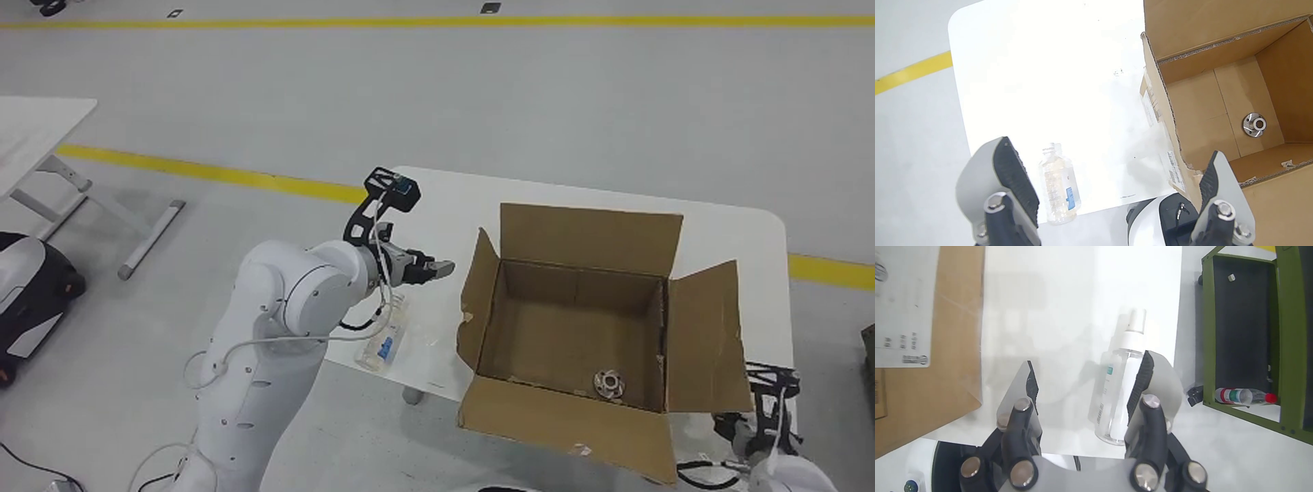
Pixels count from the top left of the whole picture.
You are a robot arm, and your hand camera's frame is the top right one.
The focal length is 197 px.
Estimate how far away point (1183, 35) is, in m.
0.284
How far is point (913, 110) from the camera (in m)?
1.119
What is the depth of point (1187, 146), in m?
0.466
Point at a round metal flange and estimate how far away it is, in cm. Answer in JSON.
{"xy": [1254, 124], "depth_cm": 43.6}
